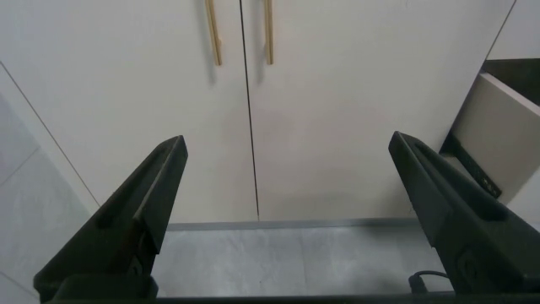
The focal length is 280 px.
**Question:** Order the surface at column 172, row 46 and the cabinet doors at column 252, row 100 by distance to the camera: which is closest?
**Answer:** The surface at column 172, row 46 sits closer.

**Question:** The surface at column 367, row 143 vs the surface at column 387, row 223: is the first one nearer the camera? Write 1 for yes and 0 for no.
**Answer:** 1

